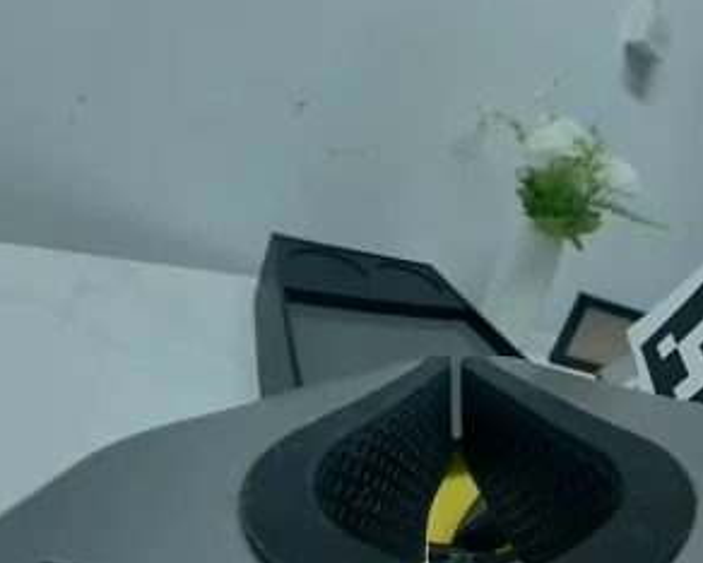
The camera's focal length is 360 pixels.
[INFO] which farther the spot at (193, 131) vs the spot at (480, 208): The spot at (480, 208)
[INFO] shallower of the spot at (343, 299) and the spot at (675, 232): The spot at (343, 299)
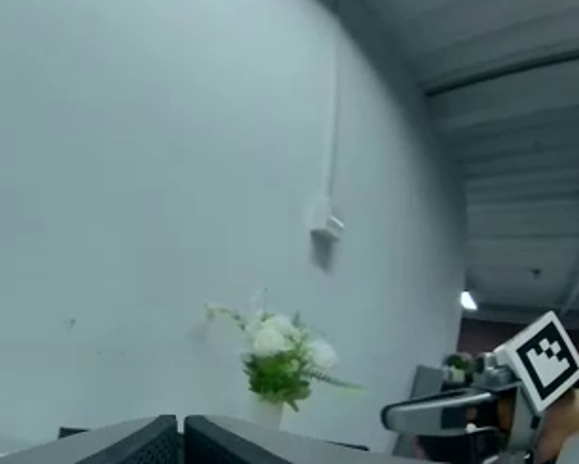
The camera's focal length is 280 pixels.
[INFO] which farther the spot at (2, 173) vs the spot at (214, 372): The spot at (214, 372)
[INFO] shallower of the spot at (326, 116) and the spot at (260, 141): The spot at (260, 141)
